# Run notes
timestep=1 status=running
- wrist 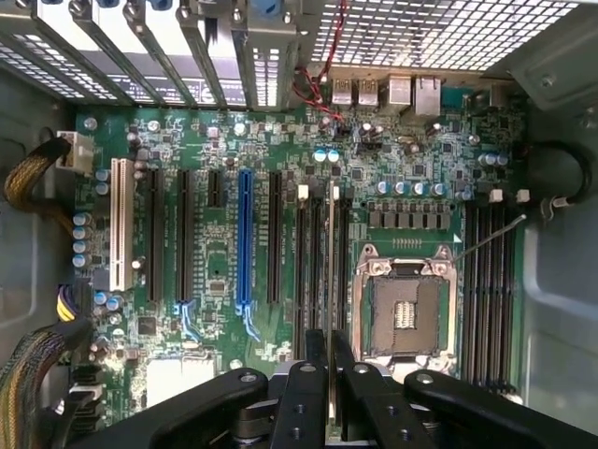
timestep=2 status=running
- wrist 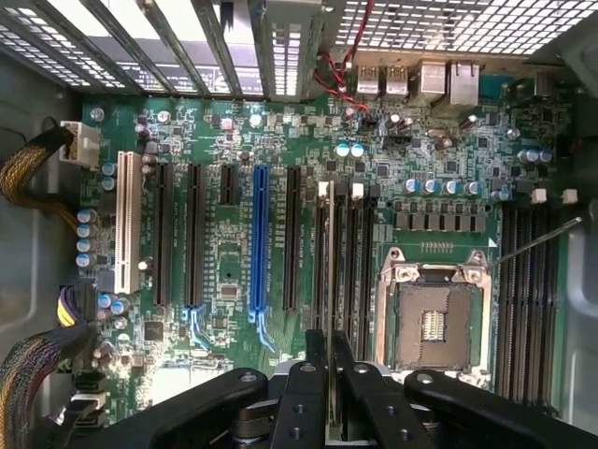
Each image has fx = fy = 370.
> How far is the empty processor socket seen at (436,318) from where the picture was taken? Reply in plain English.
The empty processor socket seen at (436,318) has a depth from the camera of 0.24 metres.
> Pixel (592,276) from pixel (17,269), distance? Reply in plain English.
Going straight from pixel (592,276) to pixel (17,269) covers 0.34 metres.
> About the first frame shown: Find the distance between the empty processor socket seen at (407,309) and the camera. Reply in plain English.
The z-distance from the camera to the empty processor socket seen at (407,309) is 0.27 metres.
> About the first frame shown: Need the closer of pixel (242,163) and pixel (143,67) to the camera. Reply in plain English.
Weighing pixel (242,163) against pixel (143,67) for camera distance, the nearer is pixel (143,67).
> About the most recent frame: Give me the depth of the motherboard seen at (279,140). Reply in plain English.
The depth of the motherboard seen at (279,140) is 0.24 metres.
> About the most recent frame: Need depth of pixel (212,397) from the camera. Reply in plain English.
Measured from the camera, pixel (212,397) is 0.09 metres away.
